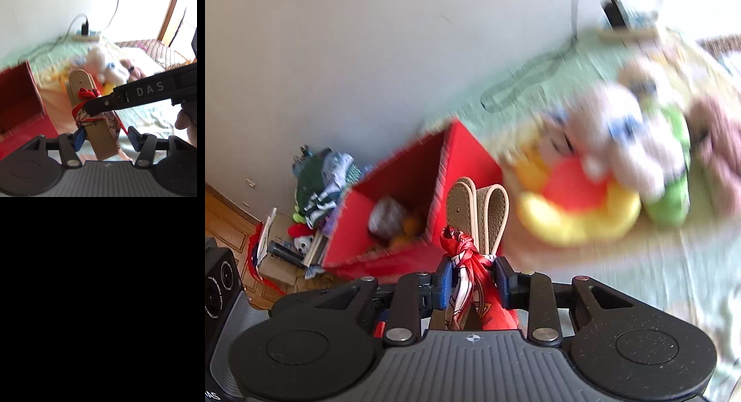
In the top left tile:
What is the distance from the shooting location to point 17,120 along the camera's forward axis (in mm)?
284

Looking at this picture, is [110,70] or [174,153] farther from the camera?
[110,70]

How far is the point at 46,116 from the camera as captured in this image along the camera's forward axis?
0.592 ft

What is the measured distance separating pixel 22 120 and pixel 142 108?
37.9cm

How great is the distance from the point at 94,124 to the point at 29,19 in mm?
581

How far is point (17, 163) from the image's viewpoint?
0.052 metres

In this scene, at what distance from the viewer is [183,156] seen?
0.055 m

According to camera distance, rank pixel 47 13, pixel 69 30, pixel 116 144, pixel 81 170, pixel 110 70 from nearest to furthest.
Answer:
pixel 81 170 → pixel 116 144 → pixel 110 70 → pixel 47 13 → pixel 69 30

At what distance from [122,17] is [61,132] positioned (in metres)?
0.803

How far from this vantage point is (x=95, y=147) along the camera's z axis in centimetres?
11.7

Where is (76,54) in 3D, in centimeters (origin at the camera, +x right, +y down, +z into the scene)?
(-9.8, -19.0, 48.3)

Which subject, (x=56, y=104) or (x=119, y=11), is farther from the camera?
(x=119, y=11)

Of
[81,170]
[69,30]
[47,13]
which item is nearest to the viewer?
[81,170]

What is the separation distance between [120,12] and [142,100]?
818 millimetres

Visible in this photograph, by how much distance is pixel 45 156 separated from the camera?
6.4 cm

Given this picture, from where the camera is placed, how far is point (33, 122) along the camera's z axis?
17.0cm

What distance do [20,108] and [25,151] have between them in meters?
0.306

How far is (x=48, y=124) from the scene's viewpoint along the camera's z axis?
197 millimetres

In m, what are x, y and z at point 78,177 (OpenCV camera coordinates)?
(-0.011, 0.040, 0.050)

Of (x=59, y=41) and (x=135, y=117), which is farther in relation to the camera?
(x=59, y=41)

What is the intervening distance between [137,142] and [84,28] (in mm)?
598

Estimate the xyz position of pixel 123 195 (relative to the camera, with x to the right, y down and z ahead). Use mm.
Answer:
(10, 43, 39)

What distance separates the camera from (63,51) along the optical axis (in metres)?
0.505
